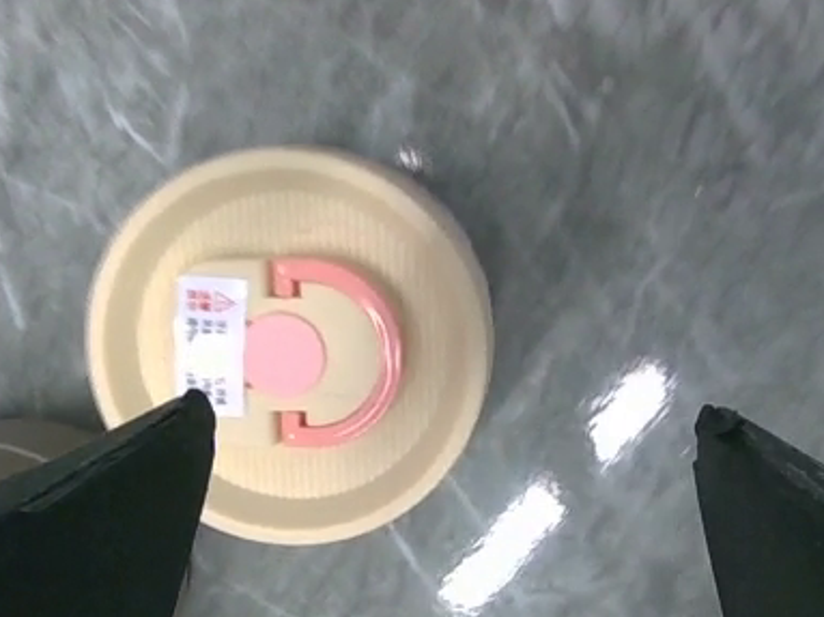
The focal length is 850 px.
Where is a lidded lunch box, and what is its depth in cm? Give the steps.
Position in the image: (289, 349)
Edge pixels: (154, 195), (440, 480)
Size in the image = √((440 − 154)² + (480 − 195)²) = 404 px
True size ≈ 11.3 cm
Depth = focal length × true size ÷ size in the image = 850 × 11.3 ÷ 404 = 23.8 cm
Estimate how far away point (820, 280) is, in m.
0.29
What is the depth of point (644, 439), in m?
0.31
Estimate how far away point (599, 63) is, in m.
0.29
